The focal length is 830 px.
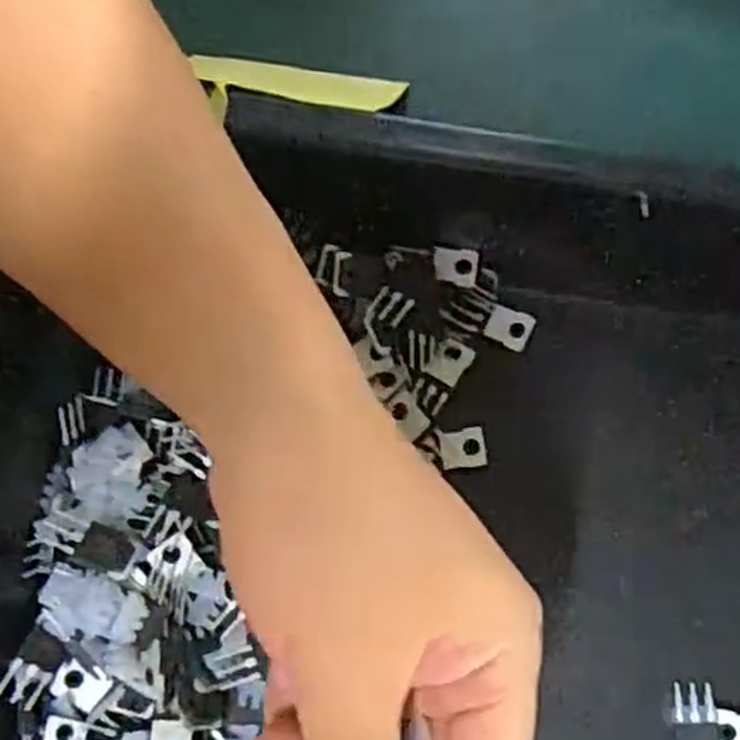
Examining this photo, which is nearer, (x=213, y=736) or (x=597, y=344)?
(x=213, y=736)

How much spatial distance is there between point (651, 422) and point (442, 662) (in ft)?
0.549

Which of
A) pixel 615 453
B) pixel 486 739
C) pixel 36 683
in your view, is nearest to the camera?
pixel 486 739

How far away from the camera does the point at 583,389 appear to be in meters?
0.332

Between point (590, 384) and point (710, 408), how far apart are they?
0.049 meters

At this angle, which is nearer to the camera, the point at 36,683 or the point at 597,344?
the point at 36,683

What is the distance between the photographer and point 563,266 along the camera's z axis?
32.7cm

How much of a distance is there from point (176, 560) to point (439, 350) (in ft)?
0.414

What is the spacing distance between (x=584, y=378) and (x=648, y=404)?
28 millimetres

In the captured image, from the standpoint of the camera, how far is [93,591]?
0.974 ft

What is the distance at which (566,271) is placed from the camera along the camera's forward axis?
12.95 inches

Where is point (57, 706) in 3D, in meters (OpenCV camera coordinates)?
(-0.112, 0.121, 0.296)

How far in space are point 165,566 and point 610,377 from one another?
0.609 ft

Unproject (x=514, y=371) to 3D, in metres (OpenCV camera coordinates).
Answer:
(0.058, 0.001, 0.335)

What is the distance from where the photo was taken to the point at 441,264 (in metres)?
0.321

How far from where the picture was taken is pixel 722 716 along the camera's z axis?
0.274 metres

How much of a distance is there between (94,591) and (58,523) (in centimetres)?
2.8

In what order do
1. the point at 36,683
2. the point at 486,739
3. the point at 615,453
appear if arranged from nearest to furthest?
the point at 486,739 < the point at 36,683 < the point at 615,453

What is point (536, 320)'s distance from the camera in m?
0.335

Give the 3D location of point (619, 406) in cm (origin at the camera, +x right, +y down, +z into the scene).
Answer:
(10.1, 1.5, 33.0)

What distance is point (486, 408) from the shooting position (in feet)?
1.090

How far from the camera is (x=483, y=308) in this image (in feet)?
1.093

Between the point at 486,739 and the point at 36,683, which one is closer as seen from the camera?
the point at 486,739
